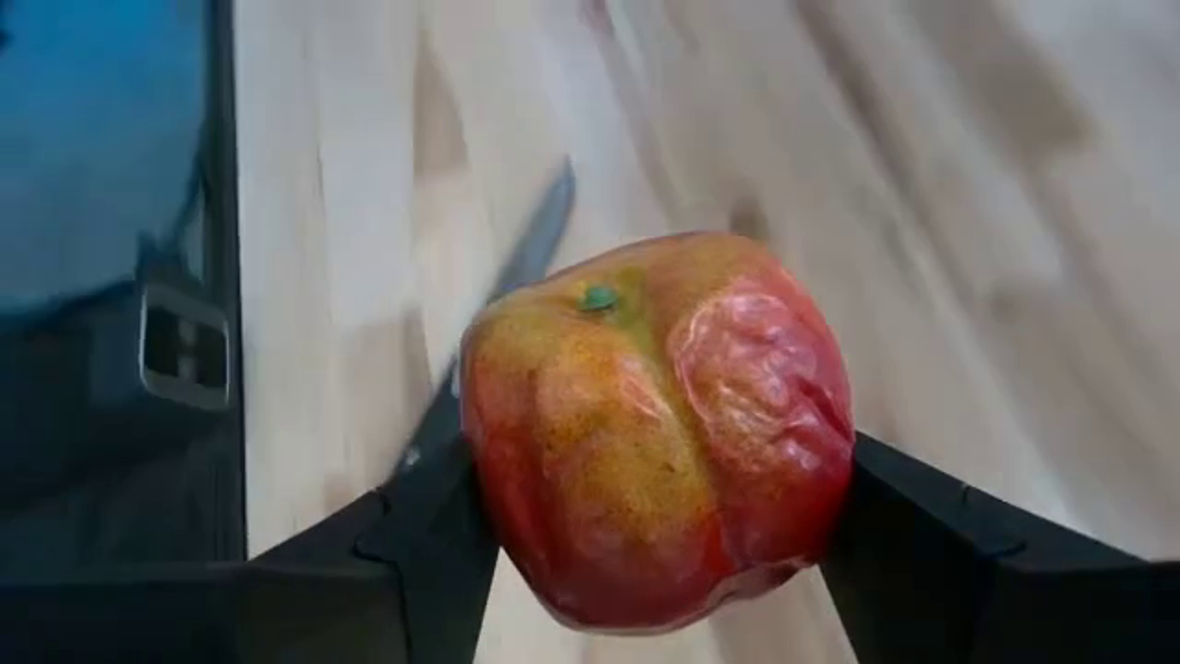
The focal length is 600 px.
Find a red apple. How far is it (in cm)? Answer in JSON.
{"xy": [655, 428], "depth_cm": 7.6}
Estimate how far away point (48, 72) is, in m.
0.409
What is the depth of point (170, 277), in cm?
27.7
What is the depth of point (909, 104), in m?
0.275
